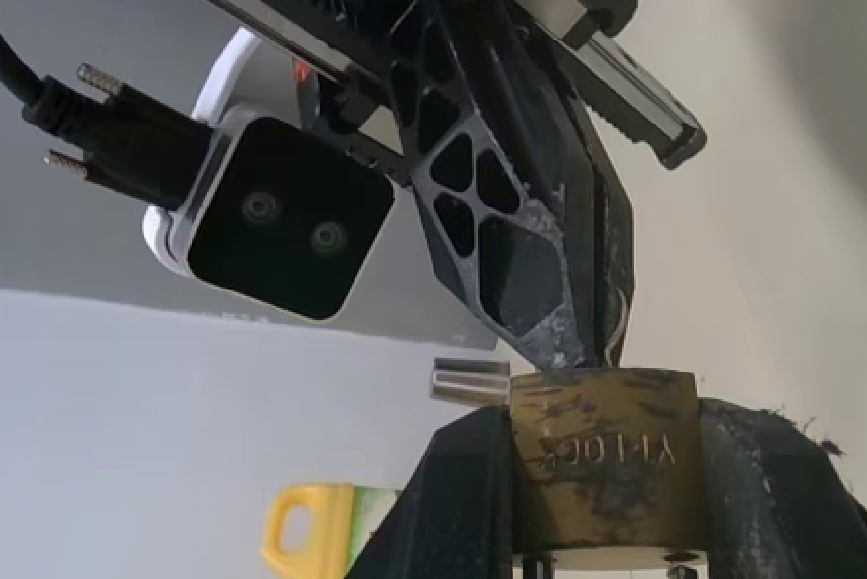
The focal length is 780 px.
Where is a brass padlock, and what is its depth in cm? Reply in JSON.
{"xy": [607, 439], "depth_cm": 9.1}
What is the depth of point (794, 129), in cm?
29.0
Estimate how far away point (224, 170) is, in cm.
15.5
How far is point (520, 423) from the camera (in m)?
0.094
